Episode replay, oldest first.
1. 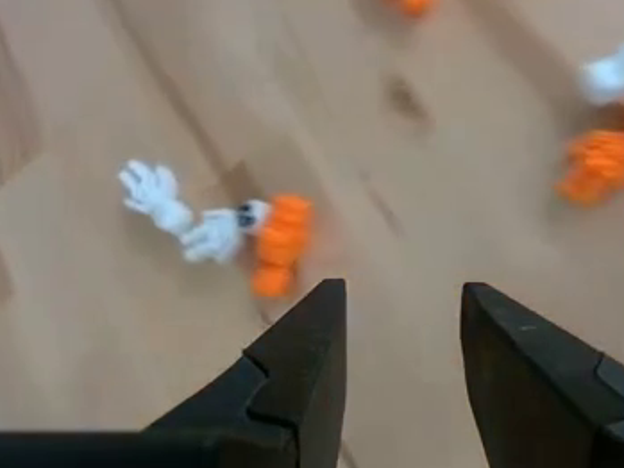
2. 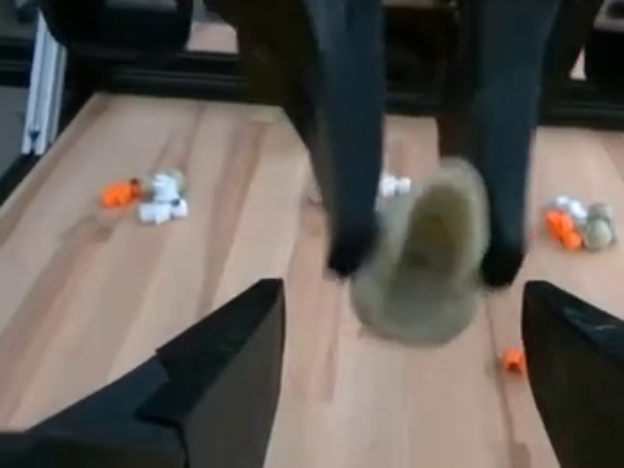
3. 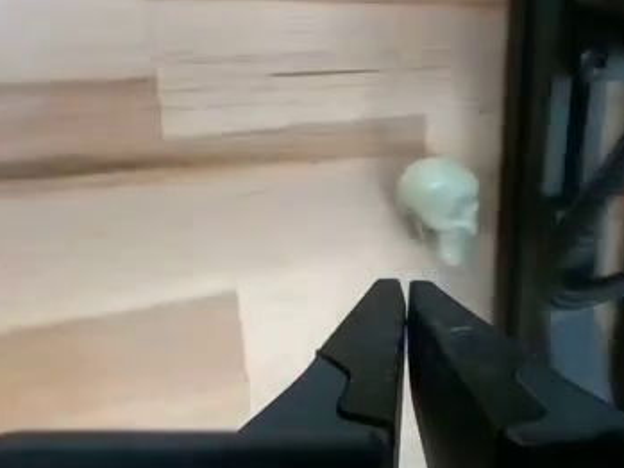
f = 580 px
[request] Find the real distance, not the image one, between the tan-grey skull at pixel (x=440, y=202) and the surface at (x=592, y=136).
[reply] Roughly 4.7 cm
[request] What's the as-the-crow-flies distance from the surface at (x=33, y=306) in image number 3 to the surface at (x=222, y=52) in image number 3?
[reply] Roughly 7.8 cm
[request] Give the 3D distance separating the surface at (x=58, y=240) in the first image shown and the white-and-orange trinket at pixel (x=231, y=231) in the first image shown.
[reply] Roughly 8.6 cm
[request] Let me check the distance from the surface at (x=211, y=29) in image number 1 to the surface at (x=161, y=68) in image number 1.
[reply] Roughly 2.6 cm
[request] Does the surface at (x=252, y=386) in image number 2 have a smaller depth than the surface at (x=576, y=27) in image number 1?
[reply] Yes
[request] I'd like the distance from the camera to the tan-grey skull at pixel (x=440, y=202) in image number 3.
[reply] Roughly 16.4 cm
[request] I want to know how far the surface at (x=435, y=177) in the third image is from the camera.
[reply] Roughly 16.4 cm
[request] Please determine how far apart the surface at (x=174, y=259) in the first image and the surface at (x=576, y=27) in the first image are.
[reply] Roughly 16.2 cm
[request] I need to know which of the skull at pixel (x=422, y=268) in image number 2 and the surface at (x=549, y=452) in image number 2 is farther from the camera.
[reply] The surface at (x=549, y=452) in image number 2
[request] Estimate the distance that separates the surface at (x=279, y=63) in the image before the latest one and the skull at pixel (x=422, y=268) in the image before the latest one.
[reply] Roughly 6.6 cm
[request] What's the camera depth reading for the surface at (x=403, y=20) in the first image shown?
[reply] Roughly 20.3 cm
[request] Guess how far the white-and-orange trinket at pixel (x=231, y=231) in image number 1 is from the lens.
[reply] Roughly 20.3 cm
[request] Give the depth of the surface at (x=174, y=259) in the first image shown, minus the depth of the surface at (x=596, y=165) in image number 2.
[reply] -29.3 cm
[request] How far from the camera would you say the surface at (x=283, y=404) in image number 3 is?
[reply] Roughly 6.4 cm
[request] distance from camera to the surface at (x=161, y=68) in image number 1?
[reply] Roughly 24.0 cm
